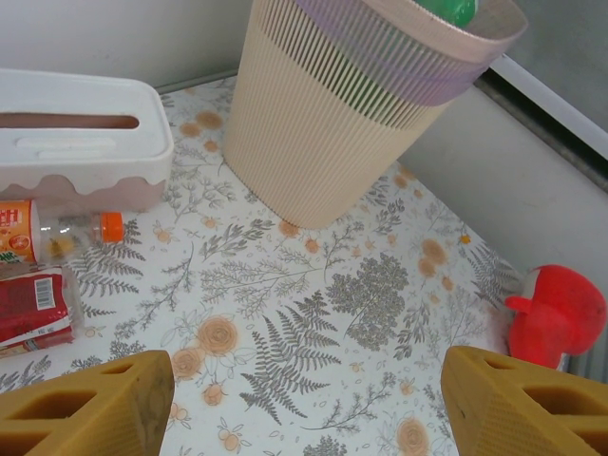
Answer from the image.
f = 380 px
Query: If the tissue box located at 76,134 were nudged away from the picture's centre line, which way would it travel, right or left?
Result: left
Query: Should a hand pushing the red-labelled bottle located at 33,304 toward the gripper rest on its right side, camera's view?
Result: no
